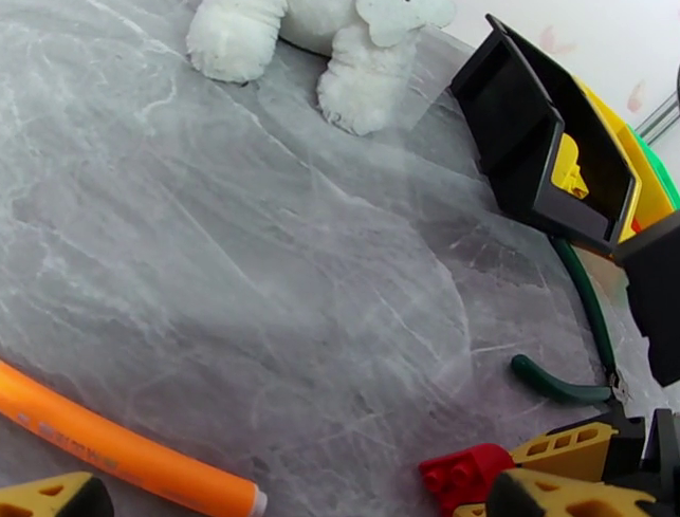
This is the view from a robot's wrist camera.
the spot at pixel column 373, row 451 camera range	163 mm.
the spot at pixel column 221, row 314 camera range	163 mm.
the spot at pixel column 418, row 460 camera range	170 mm.
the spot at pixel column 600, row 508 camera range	67 mm.
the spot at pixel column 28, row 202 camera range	144 mm.
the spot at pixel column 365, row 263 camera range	210 mm.
